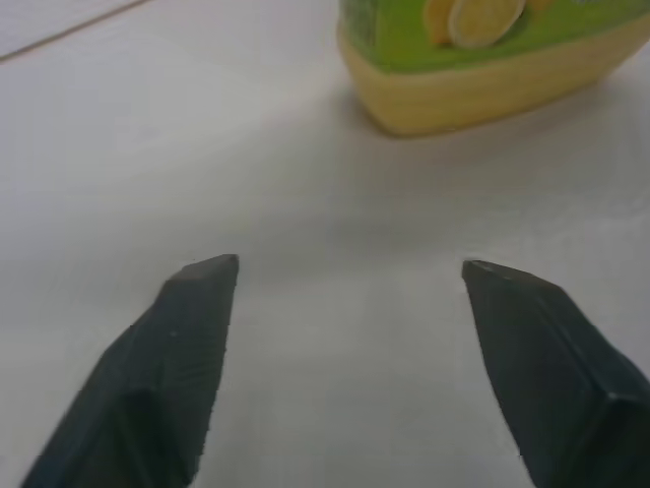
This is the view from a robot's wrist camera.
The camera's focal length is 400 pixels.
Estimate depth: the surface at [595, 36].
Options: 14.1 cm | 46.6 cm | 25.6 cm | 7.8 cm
14.1 cm
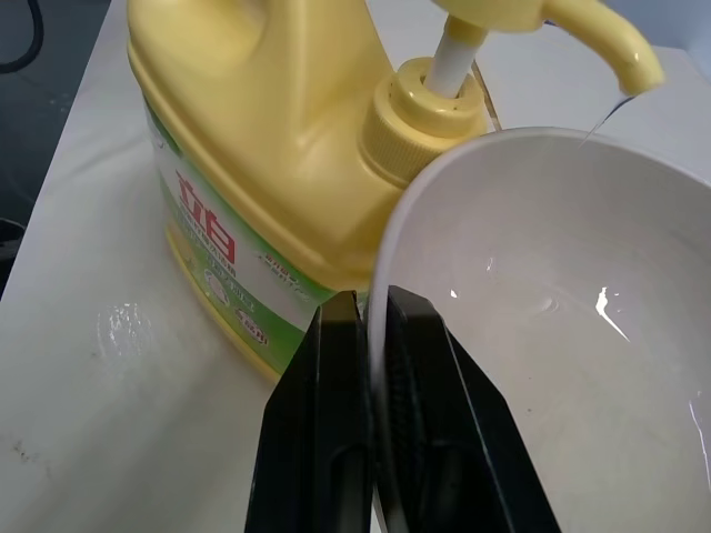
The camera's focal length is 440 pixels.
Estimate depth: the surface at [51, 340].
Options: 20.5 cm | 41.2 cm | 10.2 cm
20.5 cm
